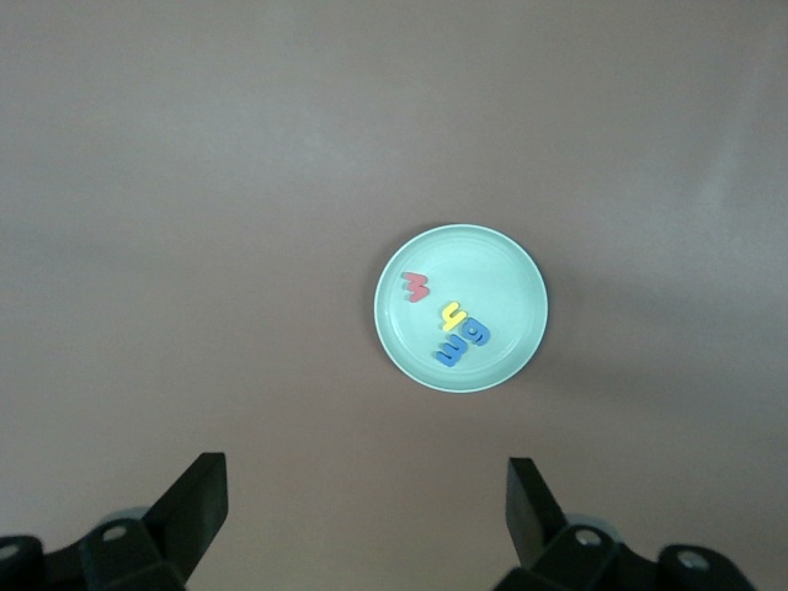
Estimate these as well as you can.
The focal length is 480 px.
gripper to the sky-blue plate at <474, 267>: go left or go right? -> right
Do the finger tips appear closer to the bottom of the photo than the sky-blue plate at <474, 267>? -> yes
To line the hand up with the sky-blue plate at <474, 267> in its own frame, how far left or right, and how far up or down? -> 100 mm right, then 66 mm up
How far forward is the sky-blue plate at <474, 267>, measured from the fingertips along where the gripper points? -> 408 mm
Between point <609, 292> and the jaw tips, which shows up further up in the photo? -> point <609, 292>
